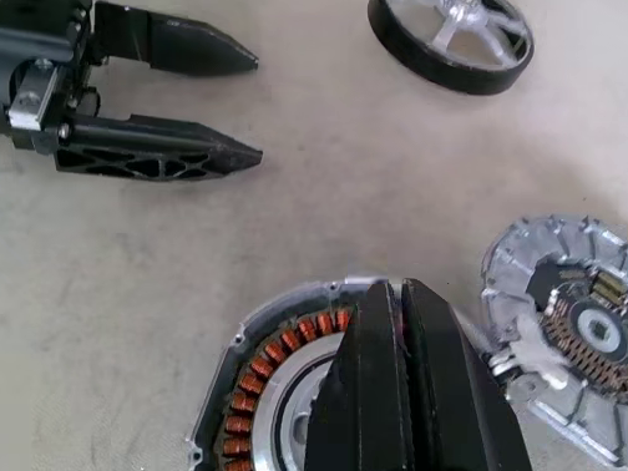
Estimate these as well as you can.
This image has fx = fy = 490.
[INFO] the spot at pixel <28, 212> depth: 209 millimeters
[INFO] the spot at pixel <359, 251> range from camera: 195 millimeters
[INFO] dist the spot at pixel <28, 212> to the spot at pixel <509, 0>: 266 millimeters
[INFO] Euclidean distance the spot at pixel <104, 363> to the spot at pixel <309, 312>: 77 millimeters
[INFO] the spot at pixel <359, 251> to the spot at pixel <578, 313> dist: 82 millimeters
